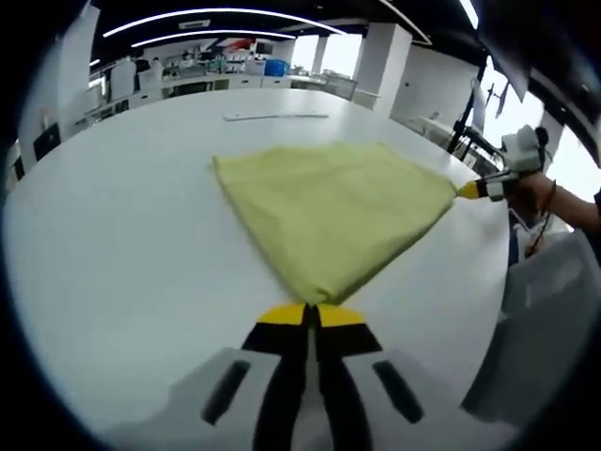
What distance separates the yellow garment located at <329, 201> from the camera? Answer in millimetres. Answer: Approximately 211 millimetres.
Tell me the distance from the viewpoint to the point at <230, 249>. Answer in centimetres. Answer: Roughly 15.0 centimetres from the viewpoint.
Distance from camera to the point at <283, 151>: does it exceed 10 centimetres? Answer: yes
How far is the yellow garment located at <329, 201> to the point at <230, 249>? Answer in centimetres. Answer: 11.3 centimetres or so.
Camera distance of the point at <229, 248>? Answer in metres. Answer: 0.151 metres, roughly.
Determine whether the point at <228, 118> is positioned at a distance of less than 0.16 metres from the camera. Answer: no
